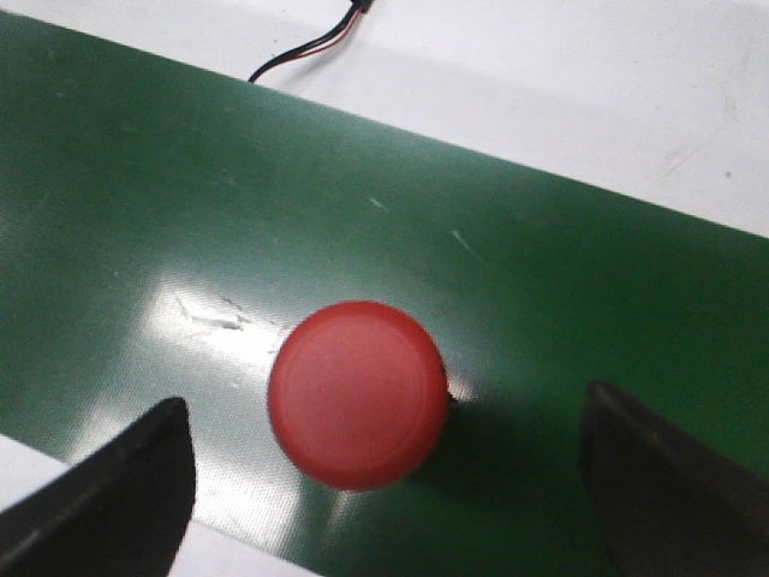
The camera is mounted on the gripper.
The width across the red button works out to 34 mm.
